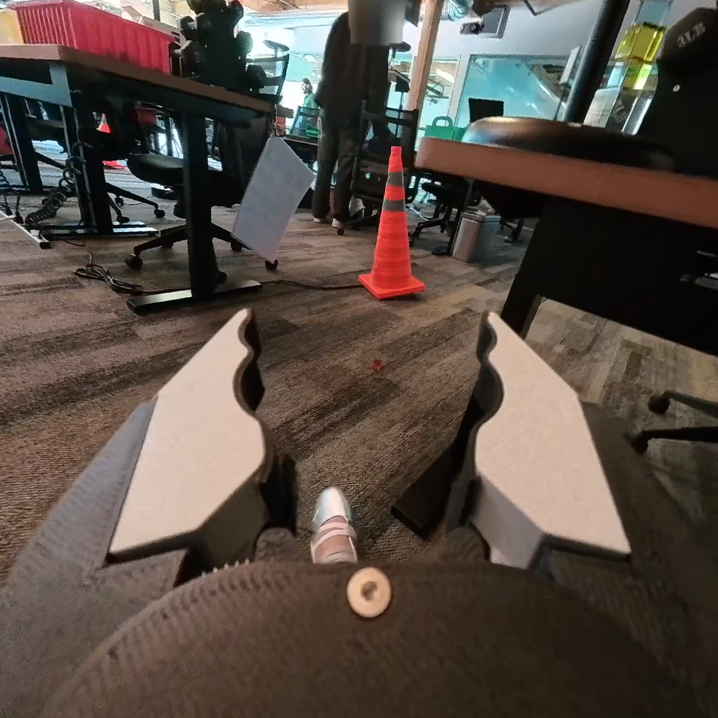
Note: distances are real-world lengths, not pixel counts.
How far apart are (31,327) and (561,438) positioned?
156.8cm

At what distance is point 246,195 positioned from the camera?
1387mm

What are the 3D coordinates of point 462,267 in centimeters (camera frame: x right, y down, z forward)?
(84.3, -74.4, 284.7)

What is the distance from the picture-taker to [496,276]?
2773 millimetres

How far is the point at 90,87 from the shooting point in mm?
1074

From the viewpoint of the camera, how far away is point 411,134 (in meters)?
2.601

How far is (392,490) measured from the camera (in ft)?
2.753

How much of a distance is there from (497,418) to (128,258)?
2064mm

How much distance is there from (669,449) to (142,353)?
1.707 m

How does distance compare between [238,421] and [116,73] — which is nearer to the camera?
[238,421]

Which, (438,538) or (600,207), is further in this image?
(438,538)

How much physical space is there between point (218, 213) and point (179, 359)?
241.0cm

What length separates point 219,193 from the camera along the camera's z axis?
165.9cm

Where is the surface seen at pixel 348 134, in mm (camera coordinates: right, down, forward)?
(-77, -1914, 3004)

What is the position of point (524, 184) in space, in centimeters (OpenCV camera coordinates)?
(15.9, -16.8, 33.2)

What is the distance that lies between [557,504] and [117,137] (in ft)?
9.755

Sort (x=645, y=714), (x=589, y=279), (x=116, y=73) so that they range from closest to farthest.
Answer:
(x=645, y=714)
(x=589, y=279)
(x=116, y=73)

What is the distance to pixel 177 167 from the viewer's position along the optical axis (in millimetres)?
1546

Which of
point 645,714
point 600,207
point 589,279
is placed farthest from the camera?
point 589,279

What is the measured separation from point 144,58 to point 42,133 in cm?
181.8

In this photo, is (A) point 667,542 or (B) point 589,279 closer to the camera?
(A) point 667,542

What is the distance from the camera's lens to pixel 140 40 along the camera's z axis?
1.025m

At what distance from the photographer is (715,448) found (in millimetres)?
1168
